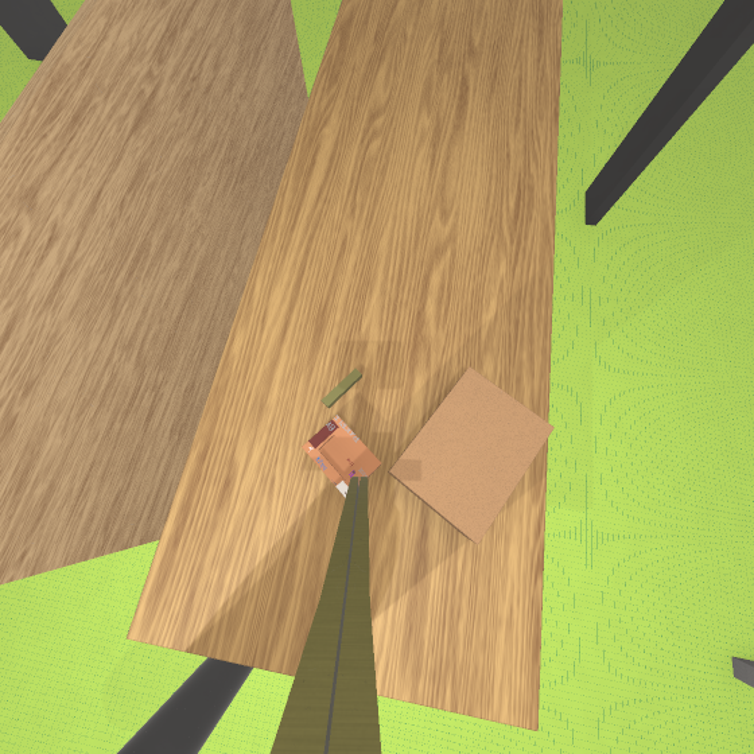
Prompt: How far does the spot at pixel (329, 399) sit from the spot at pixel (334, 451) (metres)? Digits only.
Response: 0.090

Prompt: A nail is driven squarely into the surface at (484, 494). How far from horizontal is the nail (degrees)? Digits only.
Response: 90

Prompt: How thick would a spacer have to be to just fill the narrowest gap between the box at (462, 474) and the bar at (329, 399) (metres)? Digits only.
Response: 0.124

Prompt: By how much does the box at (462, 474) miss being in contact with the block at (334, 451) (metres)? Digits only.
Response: 0.014

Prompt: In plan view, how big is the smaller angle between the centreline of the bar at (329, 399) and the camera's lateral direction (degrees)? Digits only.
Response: 45

